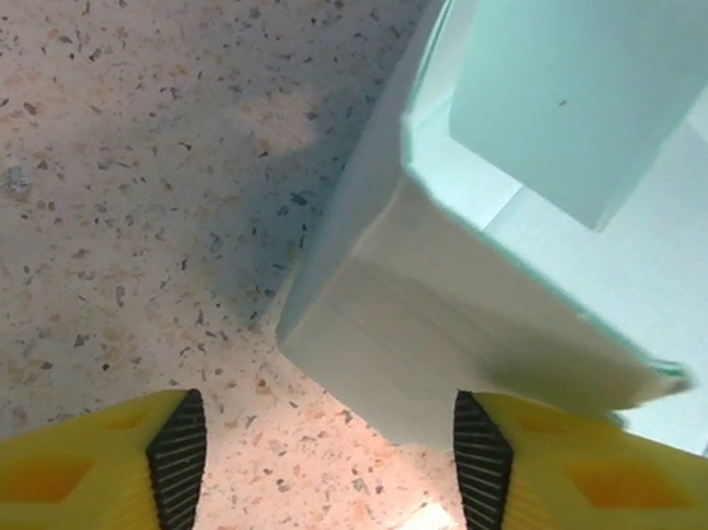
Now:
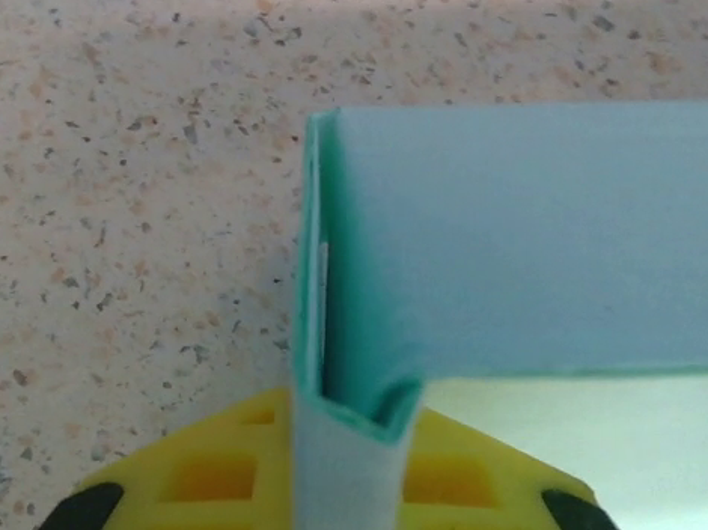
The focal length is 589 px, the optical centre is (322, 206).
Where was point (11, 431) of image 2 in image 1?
[27, 148]
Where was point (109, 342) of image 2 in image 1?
[102, 83]
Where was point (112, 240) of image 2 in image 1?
[96, 10]
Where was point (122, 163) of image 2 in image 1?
out of view
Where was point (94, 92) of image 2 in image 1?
out of view
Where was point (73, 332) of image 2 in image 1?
[71, 75]
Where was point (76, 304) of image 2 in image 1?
[71, 55]
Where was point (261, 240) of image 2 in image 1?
[211, 17]
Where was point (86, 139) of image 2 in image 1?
out of view
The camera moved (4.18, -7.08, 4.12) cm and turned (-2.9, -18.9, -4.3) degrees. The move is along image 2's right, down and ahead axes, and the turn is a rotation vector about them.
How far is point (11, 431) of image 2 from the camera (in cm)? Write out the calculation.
Same point in image 1: (27, 148)
Lens distortion: small
With the camera's turn undone = (27, 148) rotated by (2.9, 18.9, 4.3) degrees = (247, 112)
Parallax in y = 112 - 431 = -319 px
Pixels from centre = 112 - 206 = -94 px
Depth = (focal length × move down - pixels from centre × move ahead) / parallax = (589 × (-7.08) - (-94) × 4.12) / (-319) = (-4170.12 - (-387.28)) / (-319) = -3782.84 / (-319) = 11.9 cm
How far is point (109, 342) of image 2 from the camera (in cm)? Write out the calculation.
Same point in image 1: (102, 83)
Lens distortion: small
With the camera's turn undone = (102, 83) rotated by (2.9, 18.9, 4.3) degrees = (315, 52)
Parallax in y = 52 - 342 = -290 px
Pixels from centre = 52 - 206 = -154 px
Depth = (focal length × move down - pixels from centre × move ahead) / parallax = (589 × (-7.08) - (-154) × 4.12) / (-290) = (-4170.12 - (-634.48)) / (-290) = -3535.64 / (-290) = 12.2 cm
